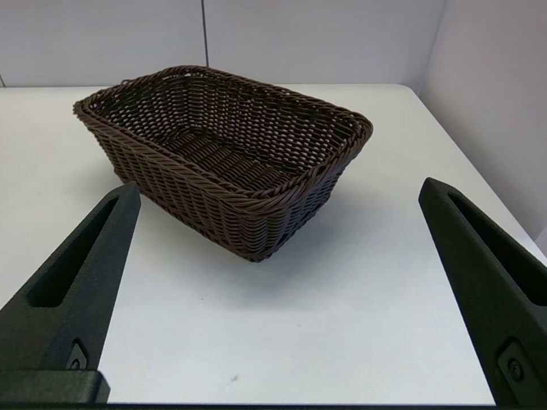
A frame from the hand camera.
(1) Which is farther from the spot the photo was taken from, the point at 217,215 or the point at 318,127?
Solution: I think the point at 318,127.
(2) Which is farther from the spot the photo was taken from, the point at 40,204 or the dark brown basket seen at 228,154?
Solution: I think the dark brown basket seen at 228,154.
(3) Which is farther from the spot the photo was taken from, the point at 408,356 or the point at 515,135?
Solution: I think the point at 515,135.
(4) Which is farther from the spot the photo was taken from, the point at 479,62 or the point at 135,274?
Solution: I think the point at 479,62.
(5) What's the as-the-crow-flies distance from the point at 40,204 to the dark brown basket seen at 228,154? In centimetres, please.
Solution: 24.1 centimetres or so.
